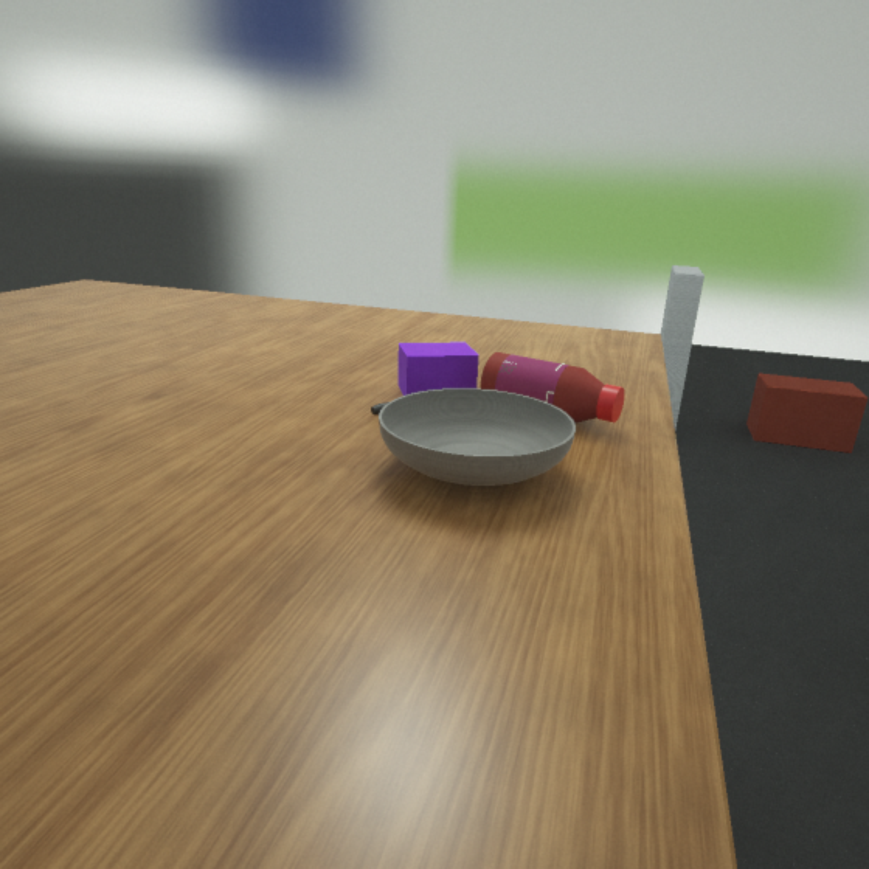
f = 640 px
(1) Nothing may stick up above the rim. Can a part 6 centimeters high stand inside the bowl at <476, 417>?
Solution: no
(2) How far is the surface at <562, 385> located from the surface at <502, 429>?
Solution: around 7 centimeters
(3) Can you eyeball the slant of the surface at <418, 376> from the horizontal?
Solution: around 90 deg
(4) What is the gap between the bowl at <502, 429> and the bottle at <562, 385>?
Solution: around 4 centimeters
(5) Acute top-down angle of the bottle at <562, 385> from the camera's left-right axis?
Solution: around 33 deg
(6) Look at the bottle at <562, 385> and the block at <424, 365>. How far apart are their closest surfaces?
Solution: around 2 centimeters
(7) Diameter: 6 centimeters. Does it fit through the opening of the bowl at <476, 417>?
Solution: yes
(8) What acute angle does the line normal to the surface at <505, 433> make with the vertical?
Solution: around 31 deg
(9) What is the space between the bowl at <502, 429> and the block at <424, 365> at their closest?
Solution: around 9 centimeters
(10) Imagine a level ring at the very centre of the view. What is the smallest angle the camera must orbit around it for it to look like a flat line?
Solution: around 21 deg
